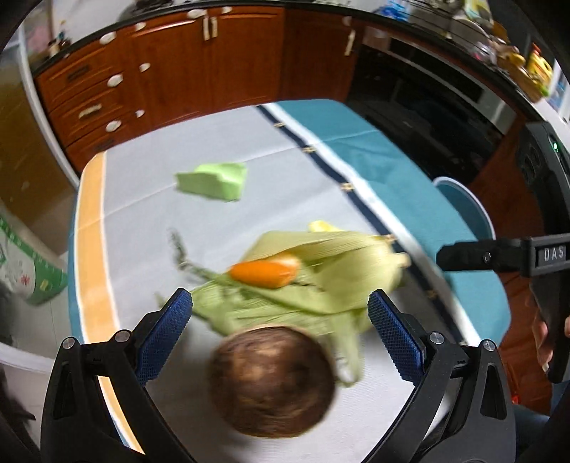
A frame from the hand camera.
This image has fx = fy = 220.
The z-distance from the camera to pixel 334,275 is 0.177 m.
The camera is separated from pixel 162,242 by 0.218 m.
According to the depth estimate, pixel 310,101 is 0.433 m from the camera.
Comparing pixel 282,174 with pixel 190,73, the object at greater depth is pixel 190,73.
